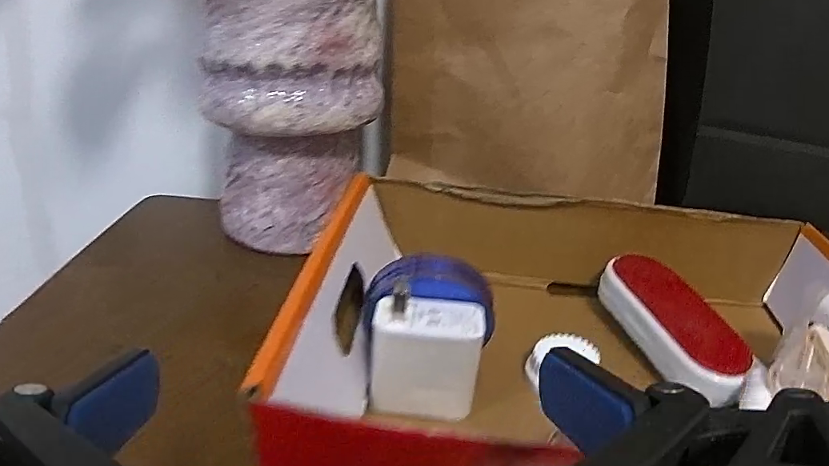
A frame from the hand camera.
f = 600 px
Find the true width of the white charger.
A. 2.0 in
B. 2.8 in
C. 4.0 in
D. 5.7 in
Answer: A
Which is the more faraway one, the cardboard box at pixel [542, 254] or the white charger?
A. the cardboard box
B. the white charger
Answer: A
